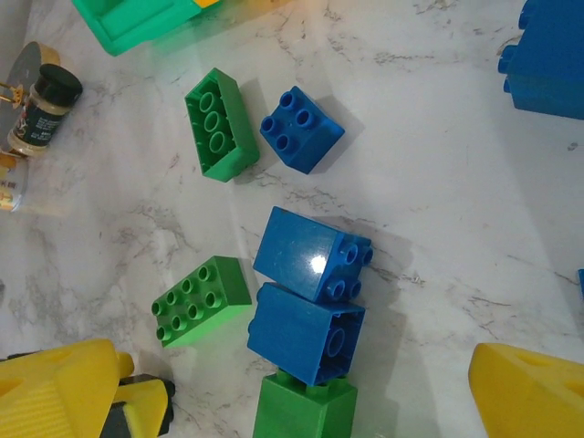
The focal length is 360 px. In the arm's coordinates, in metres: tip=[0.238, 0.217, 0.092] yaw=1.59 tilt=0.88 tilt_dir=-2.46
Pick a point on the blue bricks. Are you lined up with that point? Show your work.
Blue bricks: pixel (310, 251)
Going straight down, the gripper lands at: (403, 338)
Offset right in the picture: about -0.026 m
Offset up in the picture: about 0.037 m
Picture right, in the arm's axes = (cos(yaw), sin(yaw)) = (cos(1.59), sin(1.59)) = (-0.019, 1.000)
Picture up, in the arm's axes = (-sin(yaw), cos(yaw)) = (-1.000, -0.019)
Move = offset right * picture right + offset up * picture up = -0.026 * (-0.019, 1.000) + 0.037 * (-1.000, -0.019) = (-0.037, -0.027) m
New position = tip + move = (0.238, 0.217) + (-0.037, -0.027) = (0.201, 0.190) m
Length of the move = sqrt((-0.037)^2 + (-0.027)^2) = 0.046 m
Lined up (within 0.02 m)? 0.046 >= 0.02, so no
